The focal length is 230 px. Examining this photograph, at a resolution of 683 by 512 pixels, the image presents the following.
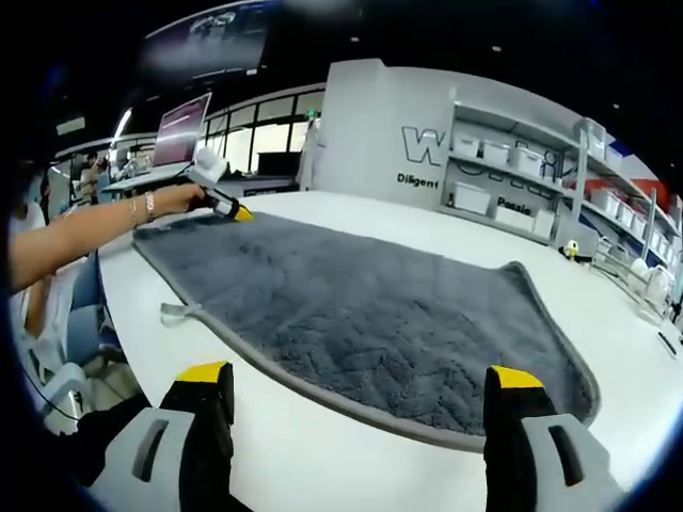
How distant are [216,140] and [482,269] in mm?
6058

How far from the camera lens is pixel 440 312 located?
212 mm

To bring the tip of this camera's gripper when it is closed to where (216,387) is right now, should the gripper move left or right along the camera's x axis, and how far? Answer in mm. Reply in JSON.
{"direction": "left", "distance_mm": 69}

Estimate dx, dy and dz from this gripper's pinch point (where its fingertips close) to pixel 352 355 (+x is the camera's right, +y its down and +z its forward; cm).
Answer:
(-1.2, 0.7, 2.2)

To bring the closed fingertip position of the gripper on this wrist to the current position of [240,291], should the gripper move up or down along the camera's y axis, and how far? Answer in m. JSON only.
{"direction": "up", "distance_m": 0.030}

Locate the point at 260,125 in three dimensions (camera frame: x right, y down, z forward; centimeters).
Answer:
(-187.9, -284.0, 361.9)

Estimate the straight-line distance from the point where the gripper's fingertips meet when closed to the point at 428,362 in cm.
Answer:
4.9

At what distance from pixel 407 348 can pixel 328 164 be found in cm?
298.9

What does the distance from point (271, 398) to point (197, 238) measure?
34.0 cm

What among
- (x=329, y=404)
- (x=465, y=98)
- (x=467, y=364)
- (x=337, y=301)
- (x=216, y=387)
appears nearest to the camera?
(x=216, y=387)

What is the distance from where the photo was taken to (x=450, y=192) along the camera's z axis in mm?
2201

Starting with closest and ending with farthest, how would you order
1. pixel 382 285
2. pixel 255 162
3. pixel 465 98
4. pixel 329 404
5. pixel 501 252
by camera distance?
pixel 329 404 < pixel 382 285 < pixel 501 252 < pixel 465 98 < pixel 255 162

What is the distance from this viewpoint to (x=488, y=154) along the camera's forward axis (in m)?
1.765

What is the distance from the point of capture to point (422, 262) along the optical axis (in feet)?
1.087

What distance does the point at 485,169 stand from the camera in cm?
218.6

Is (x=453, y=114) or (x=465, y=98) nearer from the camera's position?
(x=453, y=114)

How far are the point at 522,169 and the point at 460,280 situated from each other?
2.162 metres

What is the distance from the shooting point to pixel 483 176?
222.7cm

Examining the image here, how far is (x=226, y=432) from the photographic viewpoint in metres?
0.063

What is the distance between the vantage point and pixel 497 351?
157 millimetres

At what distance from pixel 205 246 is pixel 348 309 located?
256 millimetres

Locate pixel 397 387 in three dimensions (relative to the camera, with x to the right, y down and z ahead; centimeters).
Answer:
(2.7, 7.7, 12.6)

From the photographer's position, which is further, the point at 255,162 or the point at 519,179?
the point at 255,162

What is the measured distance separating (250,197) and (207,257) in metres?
0.686

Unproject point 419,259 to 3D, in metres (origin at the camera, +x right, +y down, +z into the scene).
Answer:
(0.104, -0.010, 0.347)

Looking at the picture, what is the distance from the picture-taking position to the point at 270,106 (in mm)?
3394
